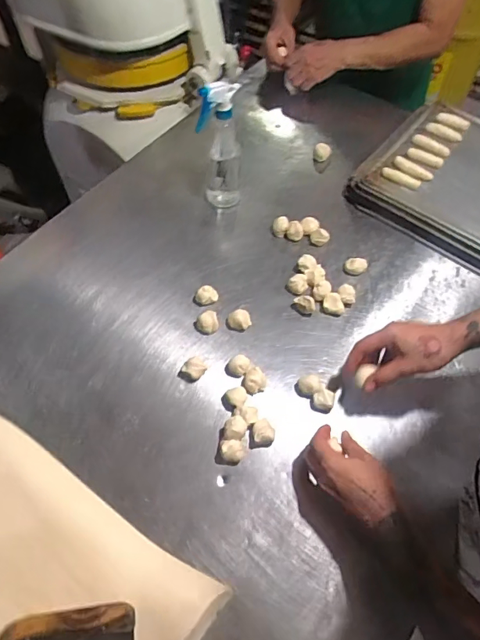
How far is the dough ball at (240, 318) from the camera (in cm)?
75.4
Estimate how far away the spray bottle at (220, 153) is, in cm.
82.7
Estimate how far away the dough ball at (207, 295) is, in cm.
78.2
